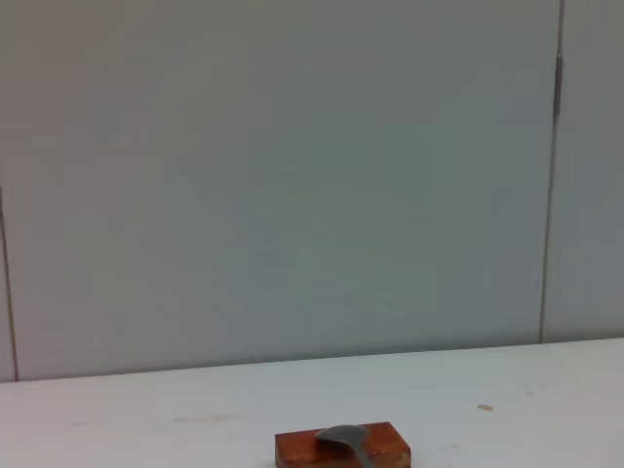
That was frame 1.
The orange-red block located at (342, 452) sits 0.282 m from the camera.
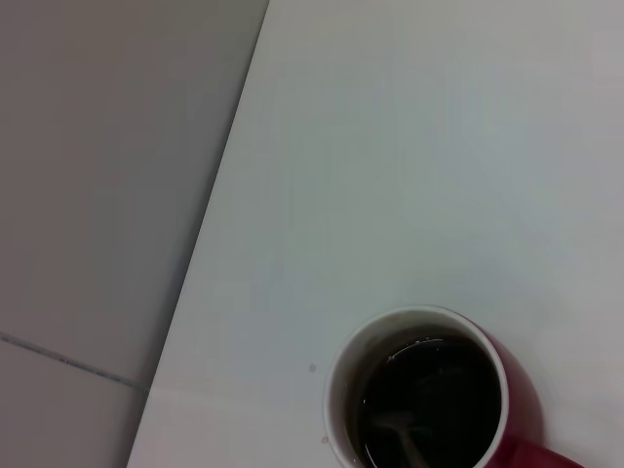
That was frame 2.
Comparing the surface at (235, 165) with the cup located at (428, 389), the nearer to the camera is the cup located at (428, 389).
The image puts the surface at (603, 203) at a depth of 0.337 m.
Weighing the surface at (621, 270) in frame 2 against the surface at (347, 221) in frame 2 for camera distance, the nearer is the surface at (621, 270) in frame 2.
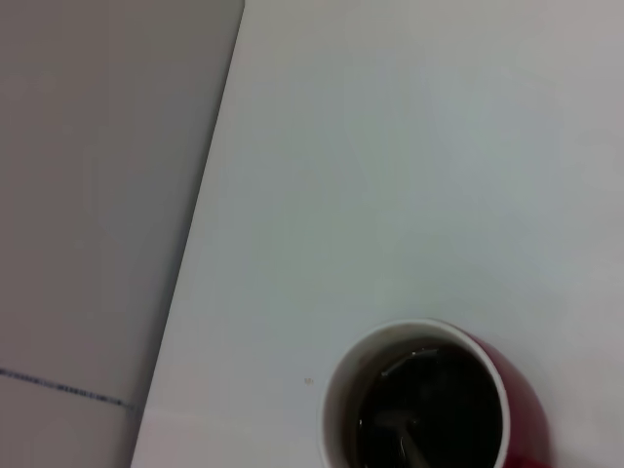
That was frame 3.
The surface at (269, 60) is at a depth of 0.490 m.
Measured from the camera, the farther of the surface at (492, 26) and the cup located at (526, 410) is the surface at (492, 26).
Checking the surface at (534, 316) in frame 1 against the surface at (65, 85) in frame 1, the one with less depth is the surface at (65, 85) in frame 1.
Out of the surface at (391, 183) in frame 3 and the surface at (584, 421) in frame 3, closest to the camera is the surface at (584, 421) in frame 3.
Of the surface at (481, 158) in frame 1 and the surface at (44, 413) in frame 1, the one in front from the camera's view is the surface at (44, 413) in frame 1.
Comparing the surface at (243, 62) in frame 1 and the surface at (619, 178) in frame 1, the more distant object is the surface at (619, 178) in frame 1.
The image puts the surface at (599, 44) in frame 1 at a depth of 0.450 m.
